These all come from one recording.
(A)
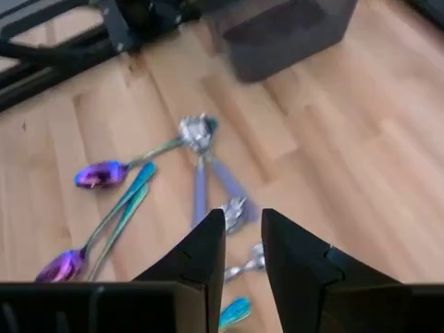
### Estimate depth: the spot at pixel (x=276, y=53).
about 40.3 cm

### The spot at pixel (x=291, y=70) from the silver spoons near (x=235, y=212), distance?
about 22.7 cm

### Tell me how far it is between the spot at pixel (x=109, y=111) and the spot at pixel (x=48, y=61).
about 13.5 cm

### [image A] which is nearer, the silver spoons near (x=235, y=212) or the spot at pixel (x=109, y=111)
the silver spoons near (x=235, y=212)

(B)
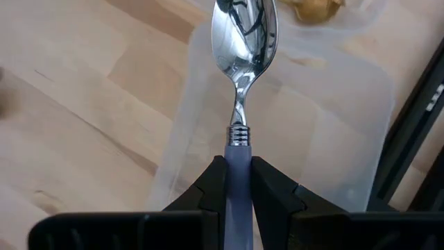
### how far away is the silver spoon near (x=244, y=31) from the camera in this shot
about 10.6 cm

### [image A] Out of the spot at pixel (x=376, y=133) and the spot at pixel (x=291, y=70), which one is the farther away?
the spot at pixel (x=291, y=70)

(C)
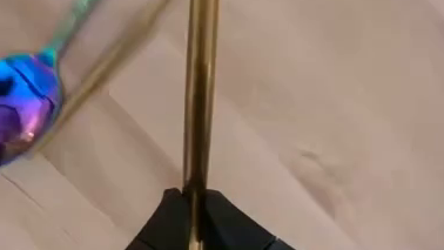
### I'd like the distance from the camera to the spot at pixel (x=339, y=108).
about 19.1 cm

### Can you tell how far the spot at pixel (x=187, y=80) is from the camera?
about 18.5 cm

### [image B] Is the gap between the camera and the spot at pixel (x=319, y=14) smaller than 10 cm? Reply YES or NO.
NO

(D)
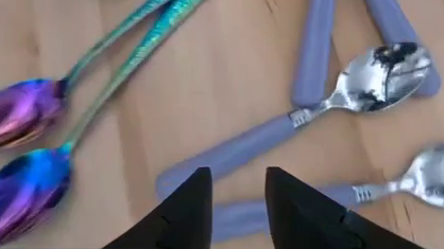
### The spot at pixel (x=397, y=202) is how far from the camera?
about 18.7 cm

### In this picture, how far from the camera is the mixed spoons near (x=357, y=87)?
about 19.2 cm

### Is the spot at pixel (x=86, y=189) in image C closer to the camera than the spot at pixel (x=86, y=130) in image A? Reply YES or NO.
YES

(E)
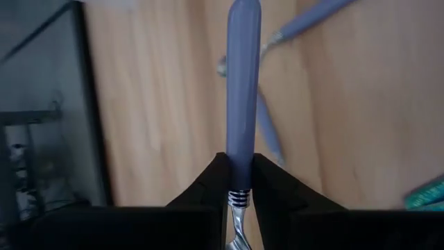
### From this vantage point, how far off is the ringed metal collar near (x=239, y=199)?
about 9.8 cm

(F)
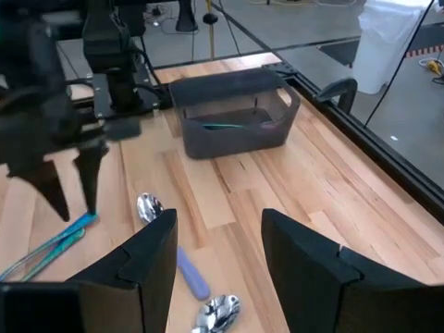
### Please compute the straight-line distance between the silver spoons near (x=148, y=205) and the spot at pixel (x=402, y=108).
about 223.4 cm

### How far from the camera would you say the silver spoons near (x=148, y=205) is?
about 40.0 cm

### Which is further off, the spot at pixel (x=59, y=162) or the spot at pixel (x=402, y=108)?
the spot at pixel (x=402, y=108)

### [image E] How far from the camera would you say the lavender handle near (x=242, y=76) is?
about 9.3 cm

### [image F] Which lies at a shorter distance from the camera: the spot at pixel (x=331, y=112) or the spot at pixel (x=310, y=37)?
the spot at pixel (x=331, y=112)

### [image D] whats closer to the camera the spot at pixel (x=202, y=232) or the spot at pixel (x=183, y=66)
the spot at pixel (x=202, y=232)

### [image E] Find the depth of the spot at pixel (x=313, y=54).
about 22.3 cm

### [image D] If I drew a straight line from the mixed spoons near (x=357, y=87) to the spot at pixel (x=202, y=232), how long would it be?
about 15.0 cm

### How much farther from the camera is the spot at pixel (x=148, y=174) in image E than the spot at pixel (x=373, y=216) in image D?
18.7 cm

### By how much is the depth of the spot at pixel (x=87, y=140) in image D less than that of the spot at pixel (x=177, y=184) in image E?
13.2 cm

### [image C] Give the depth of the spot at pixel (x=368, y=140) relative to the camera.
about 19.6 cm

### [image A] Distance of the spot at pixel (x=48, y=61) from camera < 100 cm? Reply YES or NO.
YES

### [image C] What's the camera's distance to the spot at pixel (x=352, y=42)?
about 18.4 cm

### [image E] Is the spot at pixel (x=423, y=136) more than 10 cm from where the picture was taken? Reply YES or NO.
YES

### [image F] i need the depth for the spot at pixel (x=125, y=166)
about 48.3 cm

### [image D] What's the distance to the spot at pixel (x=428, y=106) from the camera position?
about 19.6 cm

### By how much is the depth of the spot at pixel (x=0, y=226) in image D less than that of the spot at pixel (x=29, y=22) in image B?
4.7 cm

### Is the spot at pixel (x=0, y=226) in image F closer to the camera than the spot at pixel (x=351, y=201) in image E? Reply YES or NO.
NO

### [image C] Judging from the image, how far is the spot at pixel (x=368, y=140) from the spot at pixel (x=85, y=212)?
about 15.1 cm

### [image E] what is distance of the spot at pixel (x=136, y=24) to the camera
about 35.7 cm

